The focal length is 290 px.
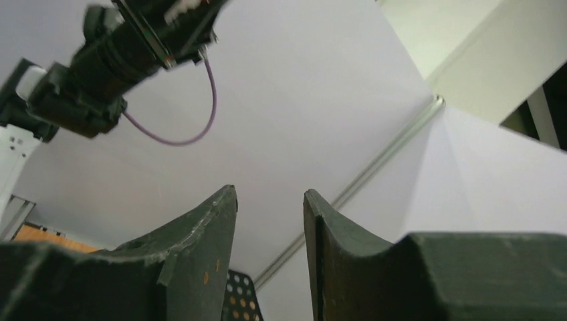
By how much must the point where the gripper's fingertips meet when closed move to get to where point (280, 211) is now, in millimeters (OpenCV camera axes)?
(6, 156, 797)

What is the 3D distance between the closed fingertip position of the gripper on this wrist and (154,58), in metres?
0.21

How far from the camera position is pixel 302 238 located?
3.327 ft

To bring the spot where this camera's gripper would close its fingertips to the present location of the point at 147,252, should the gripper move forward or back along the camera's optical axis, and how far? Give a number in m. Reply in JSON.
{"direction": "back", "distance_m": 0.083}

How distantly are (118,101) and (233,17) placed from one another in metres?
0.40

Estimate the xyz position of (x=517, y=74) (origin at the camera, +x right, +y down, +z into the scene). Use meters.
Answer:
(1.110, -0.395, 1.331)

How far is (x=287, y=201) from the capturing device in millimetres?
936

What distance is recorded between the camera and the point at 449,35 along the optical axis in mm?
1213

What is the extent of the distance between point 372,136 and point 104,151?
76.0cm

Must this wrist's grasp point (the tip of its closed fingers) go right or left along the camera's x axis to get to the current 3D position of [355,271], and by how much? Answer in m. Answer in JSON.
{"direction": "right", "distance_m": 0.018}

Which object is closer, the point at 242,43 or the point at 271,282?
the point at 242,43

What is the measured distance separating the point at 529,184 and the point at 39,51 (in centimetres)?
109.1

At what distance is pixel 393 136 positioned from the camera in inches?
37.24

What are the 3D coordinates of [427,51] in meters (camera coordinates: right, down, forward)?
(0.648, -0.475, 1.255)

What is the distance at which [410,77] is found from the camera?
2.828ft

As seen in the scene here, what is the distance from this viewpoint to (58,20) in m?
0.55

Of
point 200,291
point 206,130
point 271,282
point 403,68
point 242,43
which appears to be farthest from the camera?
point 271,282

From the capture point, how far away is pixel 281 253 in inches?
40.85

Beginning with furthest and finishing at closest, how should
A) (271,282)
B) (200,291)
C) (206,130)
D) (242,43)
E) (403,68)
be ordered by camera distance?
(271,282), (403,68), (206,130), (242,43), (200,291)

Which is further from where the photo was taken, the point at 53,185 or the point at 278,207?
the point at 278,207

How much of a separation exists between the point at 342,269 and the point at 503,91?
5.584 ft

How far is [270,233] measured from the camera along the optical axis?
0.98 m

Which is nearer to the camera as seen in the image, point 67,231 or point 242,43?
point 242,43

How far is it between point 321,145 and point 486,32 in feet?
3.02

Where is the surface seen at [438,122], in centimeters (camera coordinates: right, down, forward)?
(50.3, -11.7, 90.5)

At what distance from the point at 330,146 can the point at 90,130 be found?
66.7 centimetres

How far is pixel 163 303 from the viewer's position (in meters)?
0.06
